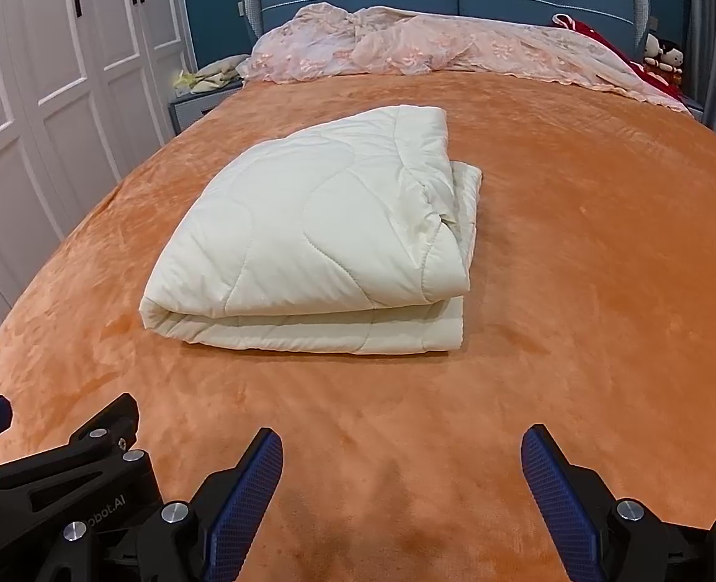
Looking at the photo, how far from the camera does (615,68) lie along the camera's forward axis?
107.1 cm

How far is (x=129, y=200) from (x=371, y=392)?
0.603 metres

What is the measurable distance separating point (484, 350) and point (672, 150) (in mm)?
824

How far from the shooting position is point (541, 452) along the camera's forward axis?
9.5 cm

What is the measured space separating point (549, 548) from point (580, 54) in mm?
1600

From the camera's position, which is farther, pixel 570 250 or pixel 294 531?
pixel 570 250

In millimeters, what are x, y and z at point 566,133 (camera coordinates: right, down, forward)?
(405, -331, 650)

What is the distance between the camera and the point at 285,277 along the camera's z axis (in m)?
0.242

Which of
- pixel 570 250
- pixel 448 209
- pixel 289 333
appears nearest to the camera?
pixel 448 209

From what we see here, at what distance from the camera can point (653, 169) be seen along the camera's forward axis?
1.750 ft

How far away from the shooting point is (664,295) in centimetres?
29.1

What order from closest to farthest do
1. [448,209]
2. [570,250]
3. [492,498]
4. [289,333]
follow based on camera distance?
[492,498] → [448,209] → [289,333] → [570,250]

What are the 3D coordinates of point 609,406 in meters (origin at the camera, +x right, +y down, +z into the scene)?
(0.172, 0.076, 0.215)

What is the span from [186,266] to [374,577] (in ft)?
0.779

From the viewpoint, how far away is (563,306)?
0.961 feet

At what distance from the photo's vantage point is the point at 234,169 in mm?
335

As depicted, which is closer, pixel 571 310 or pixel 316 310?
pixel 316 310

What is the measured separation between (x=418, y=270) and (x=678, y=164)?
29.89 inches

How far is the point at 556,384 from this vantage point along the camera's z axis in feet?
0.775

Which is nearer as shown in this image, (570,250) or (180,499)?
(180,499)

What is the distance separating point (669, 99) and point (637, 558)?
5.545 feet

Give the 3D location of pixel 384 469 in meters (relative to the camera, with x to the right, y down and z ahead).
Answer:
(0.014, 0.105, 0.210)

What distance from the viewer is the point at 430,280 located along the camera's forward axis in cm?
22.1
